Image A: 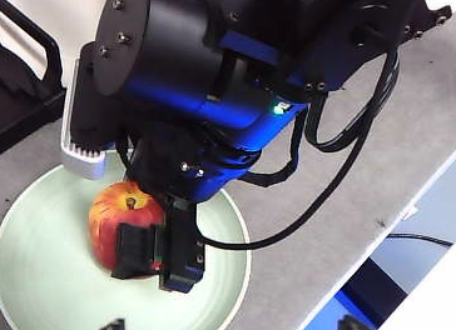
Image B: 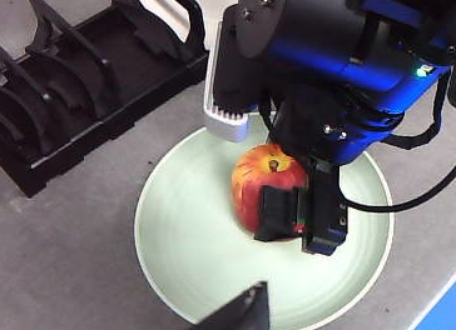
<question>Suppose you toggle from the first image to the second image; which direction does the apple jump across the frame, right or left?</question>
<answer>Right.</answer>
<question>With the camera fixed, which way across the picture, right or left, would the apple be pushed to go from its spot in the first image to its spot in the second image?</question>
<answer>Right.</answer>
